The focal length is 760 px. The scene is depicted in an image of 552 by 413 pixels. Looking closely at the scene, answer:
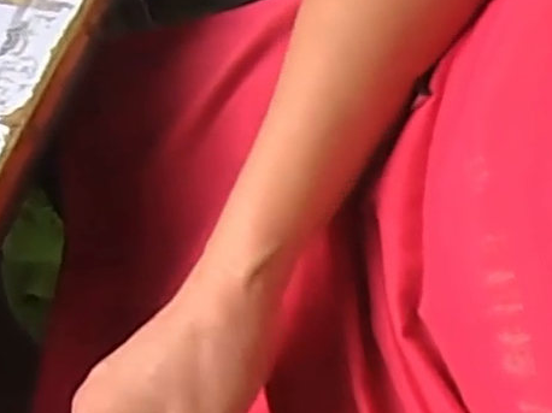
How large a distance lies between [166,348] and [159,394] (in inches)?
0.71

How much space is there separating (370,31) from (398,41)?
0.050ft

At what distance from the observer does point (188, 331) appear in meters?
0.308

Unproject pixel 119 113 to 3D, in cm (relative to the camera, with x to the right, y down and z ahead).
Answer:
(-10.8, -6.4, 52.1)

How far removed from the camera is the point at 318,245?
0.354 metres

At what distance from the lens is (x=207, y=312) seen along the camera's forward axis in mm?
309

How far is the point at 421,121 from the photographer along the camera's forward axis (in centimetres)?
34.1

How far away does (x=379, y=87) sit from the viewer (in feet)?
1.120

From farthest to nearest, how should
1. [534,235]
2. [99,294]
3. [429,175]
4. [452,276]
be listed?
1. [99,294]
2. [429,175]
3. [452,276]
4. [534,235]

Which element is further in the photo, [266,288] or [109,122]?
[109,122]

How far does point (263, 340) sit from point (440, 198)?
0.094 metres

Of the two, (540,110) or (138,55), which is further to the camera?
(138,55)

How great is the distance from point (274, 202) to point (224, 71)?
19.4 cm

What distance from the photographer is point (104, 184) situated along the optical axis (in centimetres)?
51.4

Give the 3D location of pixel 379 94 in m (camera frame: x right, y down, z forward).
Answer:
(0.046, -0.051, 0.342)

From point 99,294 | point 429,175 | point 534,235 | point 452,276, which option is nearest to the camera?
point 534,235

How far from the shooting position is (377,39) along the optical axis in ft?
1.093

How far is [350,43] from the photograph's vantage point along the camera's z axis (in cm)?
32.8

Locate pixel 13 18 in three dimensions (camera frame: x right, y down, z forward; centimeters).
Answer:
(-15.6, -11.2, 44.6)

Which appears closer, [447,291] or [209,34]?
[447,291]

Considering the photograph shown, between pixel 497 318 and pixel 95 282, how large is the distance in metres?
0.287

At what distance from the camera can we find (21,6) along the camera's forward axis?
1.479 feet

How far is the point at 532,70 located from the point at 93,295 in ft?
1.017
